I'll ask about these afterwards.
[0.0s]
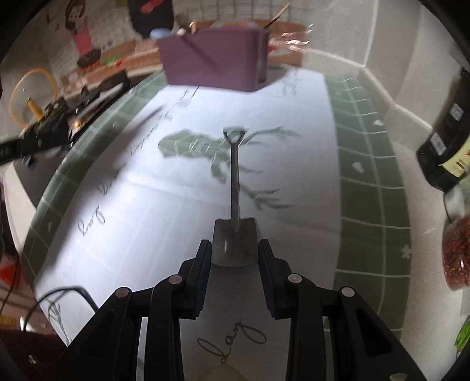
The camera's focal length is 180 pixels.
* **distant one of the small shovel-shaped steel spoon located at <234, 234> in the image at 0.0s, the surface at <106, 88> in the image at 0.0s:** The surface at <106, 88> in the image at 0.0s
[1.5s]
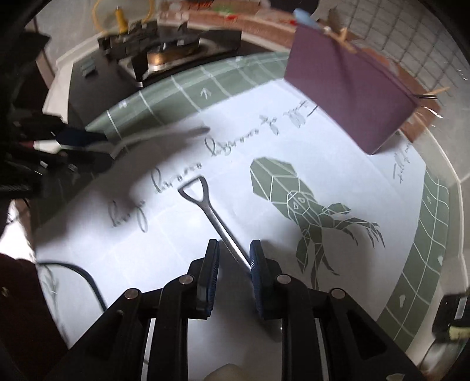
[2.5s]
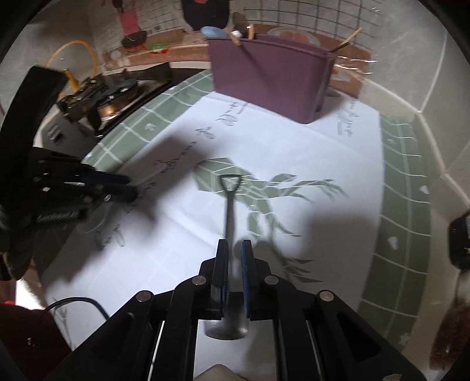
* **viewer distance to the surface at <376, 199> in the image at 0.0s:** 13.9 cm
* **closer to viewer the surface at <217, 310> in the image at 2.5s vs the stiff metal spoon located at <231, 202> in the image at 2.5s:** The surface at <217, 310> in the image at 2.5s
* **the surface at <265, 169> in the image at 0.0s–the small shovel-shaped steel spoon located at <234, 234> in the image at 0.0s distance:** 7.1 cm
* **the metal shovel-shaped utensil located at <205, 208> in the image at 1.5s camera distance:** 14.2 cm
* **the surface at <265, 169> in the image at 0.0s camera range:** 16.8 cm
